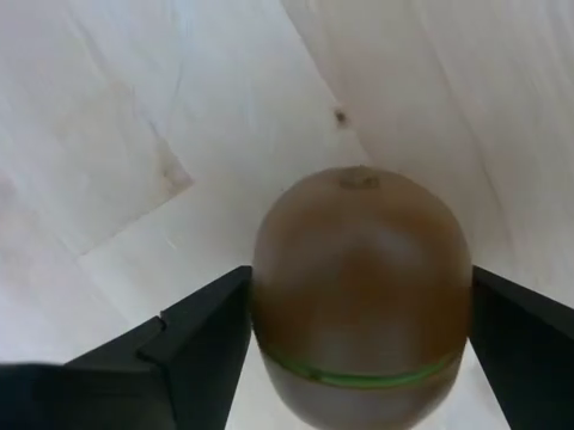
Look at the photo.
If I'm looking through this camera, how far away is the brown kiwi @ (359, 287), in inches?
Depth: 3.3 inches.
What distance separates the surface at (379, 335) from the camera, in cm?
The depth is 8.4 centimeters.
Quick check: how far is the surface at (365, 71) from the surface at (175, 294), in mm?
They're about 88 millimeters apart.
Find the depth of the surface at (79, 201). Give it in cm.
I'd say 12.0 centimeters.
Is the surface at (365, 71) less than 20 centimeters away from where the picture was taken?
Yep.
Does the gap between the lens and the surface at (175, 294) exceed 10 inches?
Nope.
